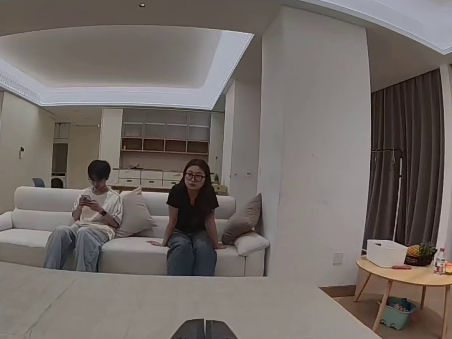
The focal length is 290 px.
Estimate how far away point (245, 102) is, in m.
3.960
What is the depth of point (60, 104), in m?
5.443
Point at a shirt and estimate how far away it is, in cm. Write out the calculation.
Position in the image: (193, 215)
Endpoints: (169, 206), (209, 213)
Apparent span = √((209 − 169)² + (213 − 206)²) = 41 px
Real span ≈ 31.6 cm
Distance from the camera = focal length × real span / apparent span = 290 × 31.6 / 41 = 223.5 cm
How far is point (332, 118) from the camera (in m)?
2.007
